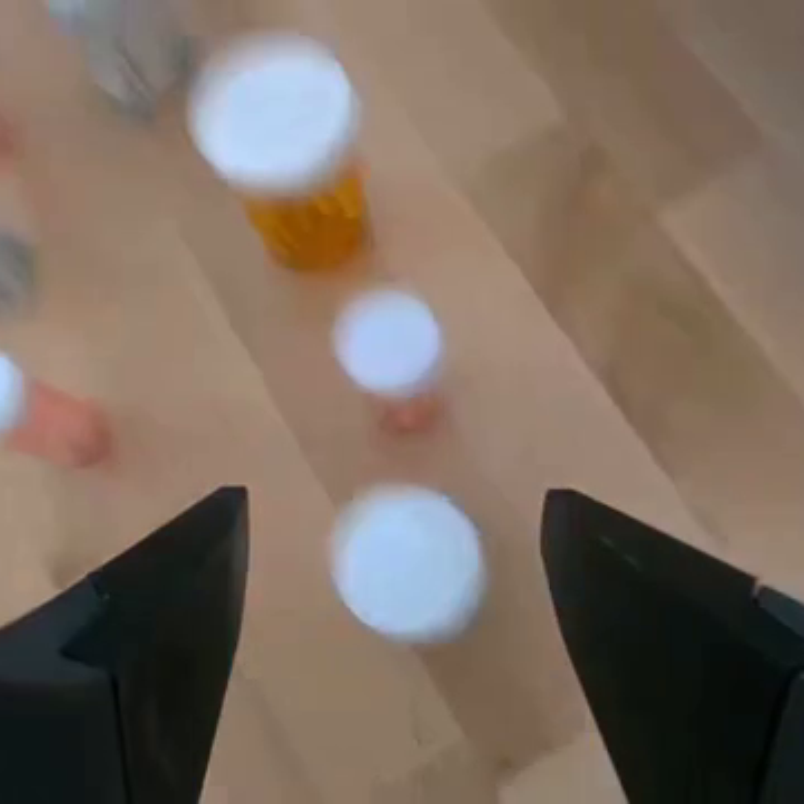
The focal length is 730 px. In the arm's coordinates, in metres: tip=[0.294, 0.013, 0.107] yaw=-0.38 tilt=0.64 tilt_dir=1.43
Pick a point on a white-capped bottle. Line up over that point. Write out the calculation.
White-capped bottle: pixel (407, 563)
Spot straight below the gripper: (420, 548)
Offset right in the image ~ -0.004 m
Offset up in the image ~ -0.004 m
Image right, in the arm's axes = (cos(yaw), sin(yaw)) = (cos(-0.38), sin(-0.38)) = (0.929, -0.371)
Image up, in the arm's axes = (-sin(yaw), cos(yaw)) = (0.371, 0.929)
Move = offset right * image right + offset up * image up = -0.004 * (0.929, -0.371) + (-0.004) * (0.371, 0.929) = (-0.005, -0.002) m
New position = tip + move = (0.294, 0.013) + (-0.005, -0.002) = (0.289, 0.011) m
Length of the move = sqrt((-0.005)**2 + (-0.002)**2) = 0.005 m
Lined up to begin with (within 0.02 m)? 0.005 < 0.02, so yes
